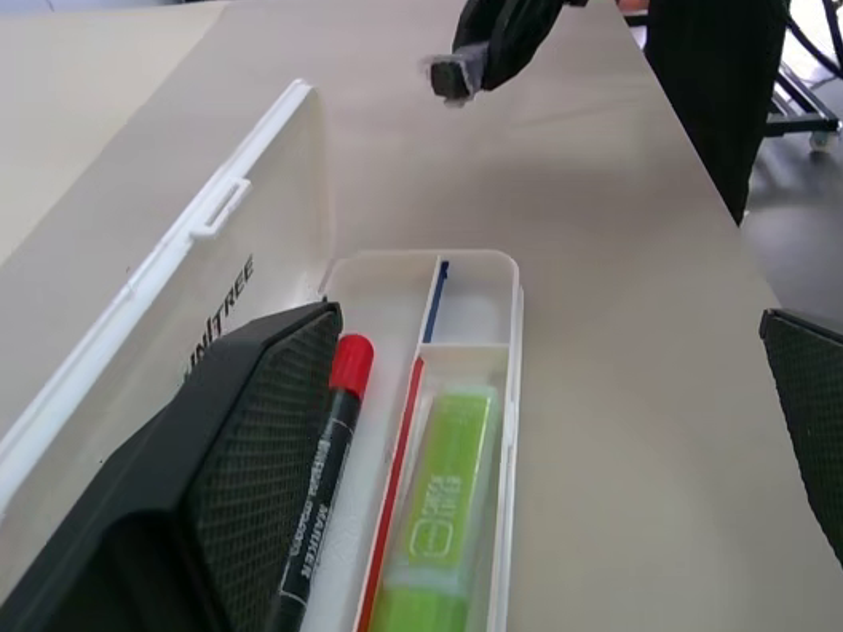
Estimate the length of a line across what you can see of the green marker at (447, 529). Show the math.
True span ≈ 2.4 cm
Opposite edges: (400, 522), (478, 535)
Span in pixels = √((478 − 400)² + (535 − 522)²) = 79 px
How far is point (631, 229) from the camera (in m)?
0.322
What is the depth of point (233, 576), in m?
0.064
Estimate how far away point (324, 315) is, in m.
0.099
